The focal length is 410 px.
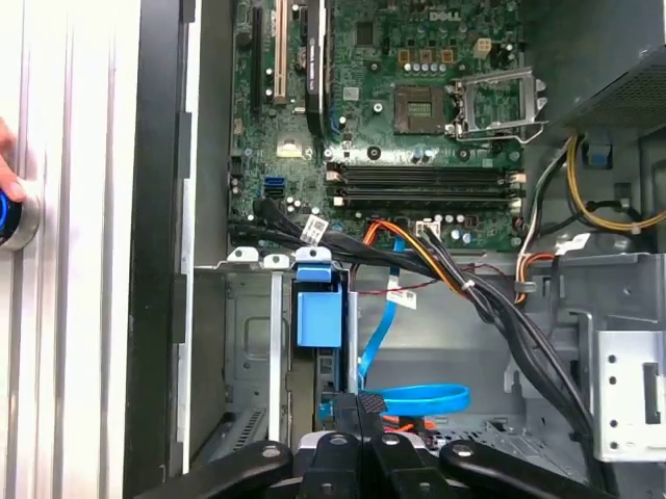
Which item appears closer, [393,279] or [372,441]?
[372,441]

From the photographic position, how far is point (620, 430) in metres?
0.192

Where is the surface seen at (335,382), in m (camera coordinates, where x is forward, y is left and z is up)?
(0.205, -0.003, -0.064)

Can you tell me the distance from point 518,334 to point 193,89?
228 millimetres

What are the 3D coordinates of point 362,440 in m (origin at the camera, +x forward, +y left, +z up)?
(0.130, -0.010, -0.059)

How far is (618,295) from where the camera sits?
229mm

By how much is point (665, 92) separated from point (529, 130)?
0.088 meters

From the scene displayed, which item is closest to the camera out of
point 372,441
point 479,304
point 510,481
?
point 510,481

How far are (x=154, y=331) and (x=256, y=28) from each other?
282mm

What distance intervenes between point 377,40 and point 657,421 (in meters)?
0.330

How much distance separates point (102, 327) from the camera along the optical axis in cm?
36.1

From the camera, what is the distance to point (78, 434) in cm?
35.5

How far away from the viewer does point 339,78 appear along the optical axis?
0.353 meters

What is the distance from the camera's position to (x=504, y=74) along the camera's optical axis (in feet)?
1.095

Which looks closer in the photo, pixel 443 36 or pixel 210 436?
pixel 210 436

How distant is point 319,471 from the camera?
99 millimetres

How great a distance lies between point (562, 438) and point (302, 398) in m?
0.208

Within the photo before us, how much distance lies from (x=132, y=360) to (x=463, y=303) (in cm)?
26.9

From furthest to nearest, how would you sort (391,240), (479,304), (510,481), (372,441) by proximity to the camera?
(391,240), (479,304), (372,441), (510,481)

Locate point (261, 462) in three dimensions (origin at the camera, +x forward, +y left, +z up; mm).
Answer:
(104, 17, -53)

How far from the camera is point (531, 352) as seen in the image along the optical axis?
9.42 inches

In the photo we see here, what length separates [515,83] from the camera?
13.37 inches

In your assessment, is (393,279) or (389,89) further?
(389,89)
